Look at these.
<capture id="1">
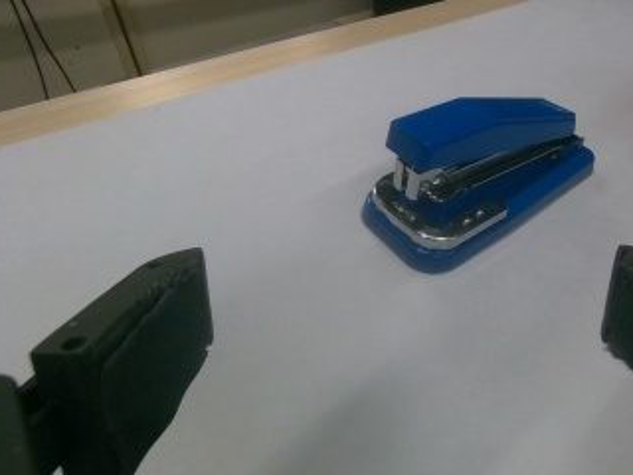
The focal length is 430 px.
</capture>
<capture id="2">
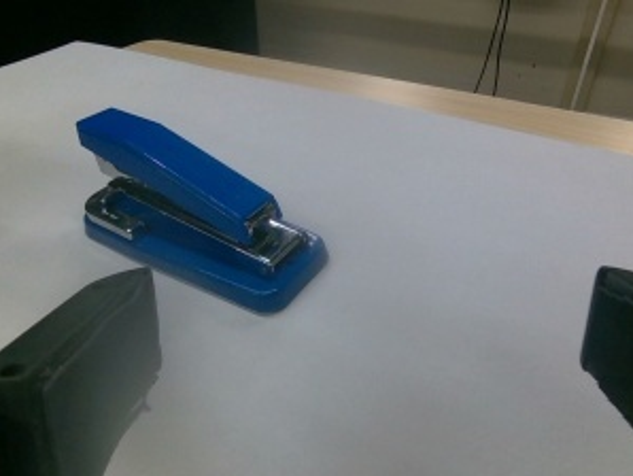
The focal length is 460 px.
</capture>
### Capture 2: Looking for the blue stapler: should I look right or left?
Left

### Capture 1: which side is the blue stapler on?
Right

